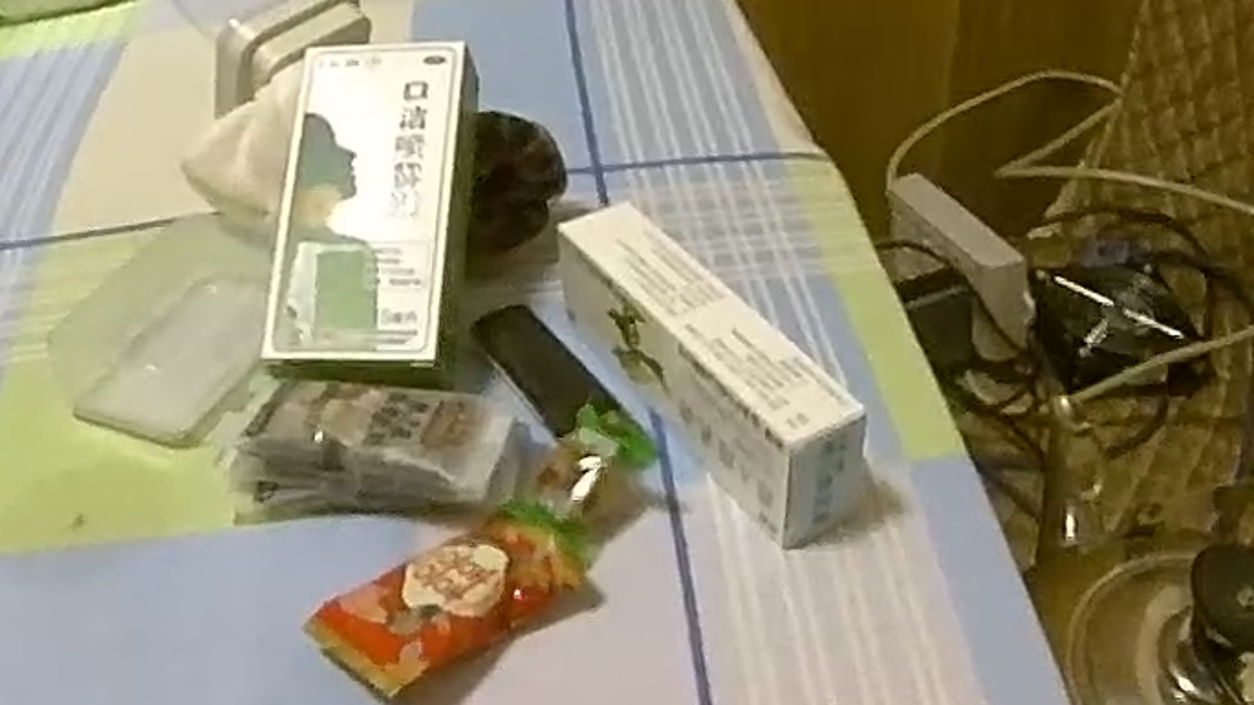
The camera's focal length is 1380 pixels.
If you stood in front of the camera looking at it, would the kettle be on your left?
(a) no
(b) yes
(b)
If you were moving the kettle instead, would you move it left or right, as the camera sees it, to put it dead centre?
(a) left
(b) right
(a)
